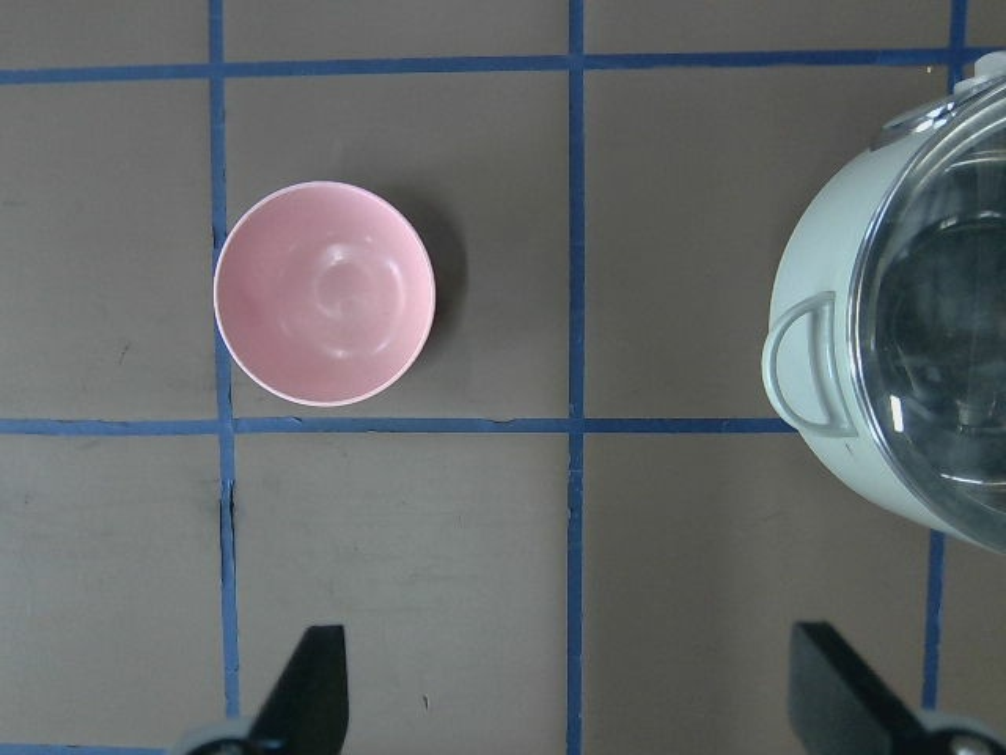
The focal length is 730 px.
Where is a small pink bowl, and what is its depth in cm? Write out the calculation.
Location: (323, 282)
Edge pixels: (324, 183), (324, 405)
Size in the image = 405 - 183 = 222 px
Real size ≈ 13.3 cm
Distance from the camera = focal length × real size / size in the image = 730 × 13.3 / 222 = 43.7 cm
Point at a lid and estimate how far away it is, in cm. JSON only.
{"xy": [928, 313], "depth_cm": 44.0}
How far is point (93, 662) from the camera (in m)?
0.517
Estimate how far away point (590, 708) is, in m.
0.501
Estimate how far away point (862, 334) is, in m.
0.352
